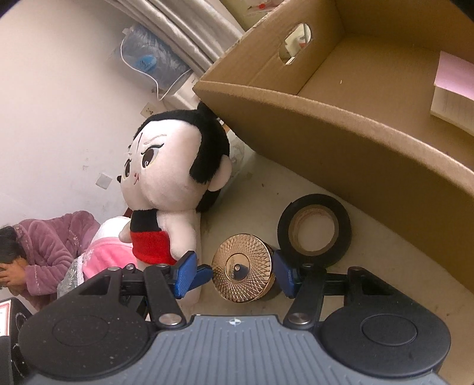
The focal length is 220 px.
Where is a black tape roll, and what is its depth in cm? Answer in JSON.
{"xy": [308, 205], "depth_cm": 19.2}
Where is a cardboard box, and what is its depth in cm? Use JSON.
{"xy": [364, 136], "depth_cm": 8.1}
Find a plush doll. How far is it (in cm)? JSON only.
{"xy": [177, 170], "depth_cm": 19.6}
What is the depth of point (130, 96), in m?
1.04
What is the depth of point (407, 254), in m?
0.14
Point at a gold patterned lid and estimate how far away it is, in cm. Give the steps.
Position in the image: (242, 277)
Opposite edges: (240, 234), (245, 302)
Size in pixels = √((245 − 240)² + (302 − 234)²) = 68 px
Physical size ≈ 4.6 cm
Depth = focal length × physical size ÷ size in pixels = 220 × 4.6 ÷ 68 = 14.9 cm
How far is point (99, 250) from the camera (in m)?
0.54
